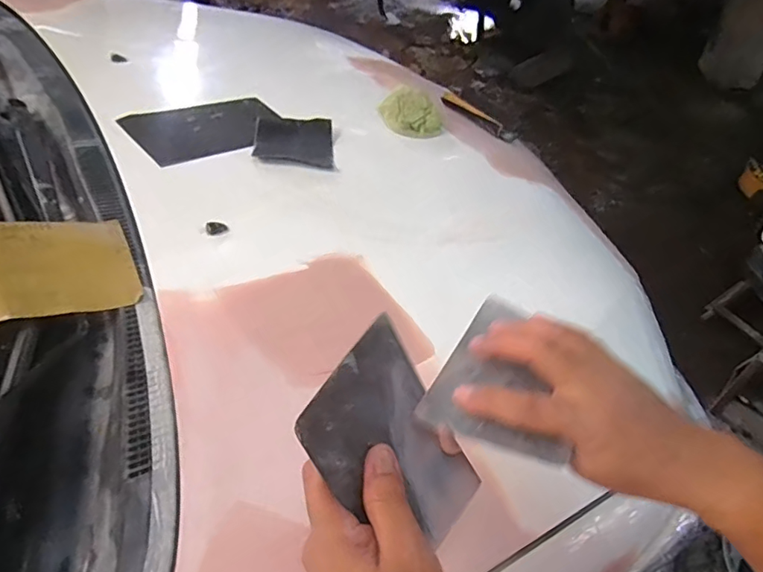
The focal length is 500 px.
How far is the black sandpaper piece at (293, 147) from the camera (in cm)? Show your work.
Opposite edges: (254, 137), (333, 145)
True size across the line of sight ~ 12.3 cm
Size in the image = sqrt((333 - 254)**2 + (145 - 137)**2) = 79 px
Distance = focal length * true size / size in the image = 500 * 12.3 / 79 = 77.8 cm
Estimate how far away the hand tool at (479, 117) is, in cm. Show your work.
Opposite edges: (442, 94), (516, 140)
True size across the line of sight ~ 17.2 cm
Size in the image = sqrt((516 - 442)**2 + (140 - 94)**2) = 87 px
Distance = focal length * true size / size in the image = 500 * 17.2 / 87 = 98.9 cm
